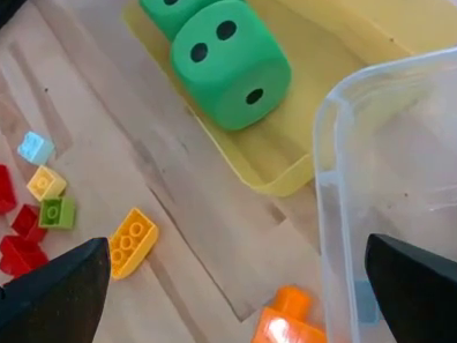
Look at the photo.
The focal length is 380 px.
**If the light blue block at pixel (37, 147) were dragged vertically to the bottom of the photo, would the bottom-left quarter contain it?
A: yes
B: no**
A

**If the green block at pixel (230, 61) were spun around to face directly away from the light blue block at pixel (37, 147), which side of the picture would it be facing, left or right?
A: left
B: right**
B

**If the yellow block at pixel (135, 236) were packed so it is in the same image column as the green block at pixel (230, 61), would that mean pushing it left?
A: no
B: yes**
A

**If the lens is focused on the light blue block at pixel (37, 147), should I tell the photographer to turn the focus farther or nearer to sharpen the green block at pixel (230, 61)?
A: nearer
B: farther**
A

